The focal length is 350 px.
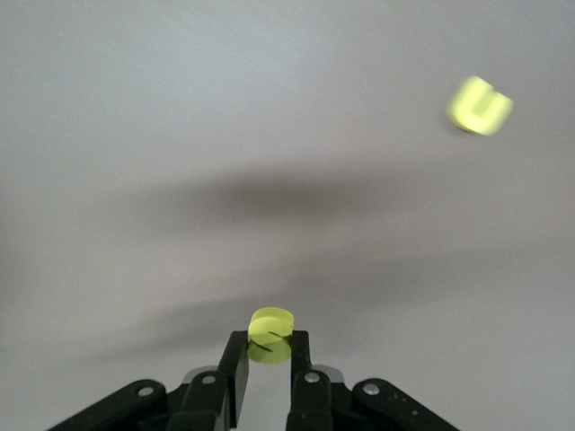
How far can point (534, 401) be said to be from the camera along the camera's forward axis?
251 mm

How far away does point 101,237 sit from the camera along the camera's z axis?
194mm

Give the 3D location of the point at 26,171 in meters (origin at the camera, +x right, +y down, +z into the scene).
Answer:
(-0.139, -0.026, 0.182)

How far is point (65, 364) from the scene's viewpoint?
0.694 feet

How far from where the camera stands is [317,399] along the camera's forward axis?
10.3cm

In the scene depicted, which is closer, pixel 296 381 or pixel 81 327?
pixel 296 381

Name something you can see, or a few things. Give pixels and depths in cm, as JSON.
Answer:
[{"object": "yellow letter", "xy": [271, 328], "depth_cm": 14.6}]

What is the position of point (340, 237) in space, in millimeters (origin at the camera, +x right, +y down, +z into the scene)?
(30, 11, 205)

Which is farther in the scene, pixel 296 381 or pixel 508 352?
pixel 508 352

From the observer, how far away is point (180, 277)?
20.3 centimetres

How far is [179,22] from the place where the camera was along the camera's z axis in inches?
6.68

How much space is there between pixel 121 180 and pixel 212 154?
5.1 centimetres

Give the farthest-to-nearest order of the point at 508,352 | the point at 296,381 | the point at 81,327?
1. the point at 508,352
2. the point at 81,327
3. the point at 296,381

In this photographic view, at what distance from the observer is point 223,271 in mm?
205

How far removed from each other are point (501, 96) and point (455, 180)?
0.050 metres

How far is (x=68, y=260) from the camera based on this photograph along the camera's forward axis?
19.6 cm

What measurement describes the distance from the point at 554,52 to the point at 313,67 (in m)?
0.133

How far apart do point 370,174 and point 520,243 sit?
109mm
